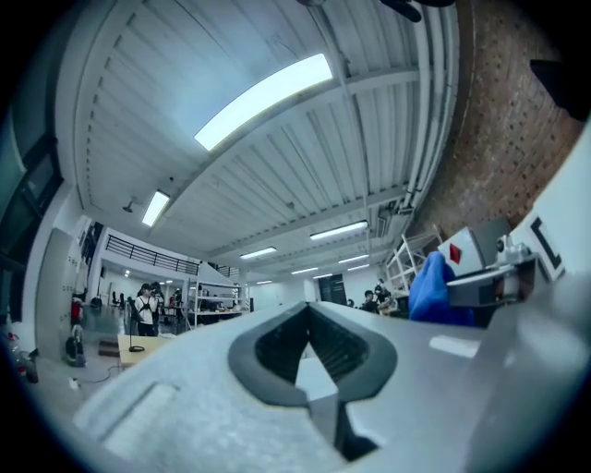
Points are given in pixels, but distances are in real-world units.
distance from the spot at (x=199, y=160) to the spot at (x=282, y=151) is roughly 1.02 metres
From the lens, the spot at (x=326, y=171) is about 1.80 metres away.
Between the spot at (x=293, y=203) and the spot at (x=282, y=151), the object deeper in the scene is the spot at (x=293, y=203).
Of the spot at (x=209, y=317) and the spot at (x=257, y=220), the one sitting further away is the spot at (x=209, y=317).
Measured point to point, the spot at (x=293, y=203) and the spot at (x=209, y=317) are 4.12 metres apart.
